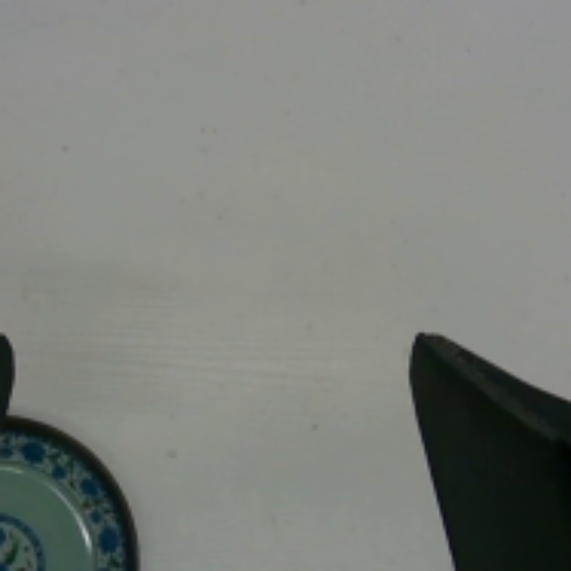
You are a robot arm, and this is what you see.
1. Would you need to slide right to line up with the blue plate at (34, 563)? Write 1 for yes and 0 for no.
0
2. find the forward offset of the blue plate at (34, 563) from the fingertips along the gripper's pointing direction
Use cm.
I'd say 1.5cm.
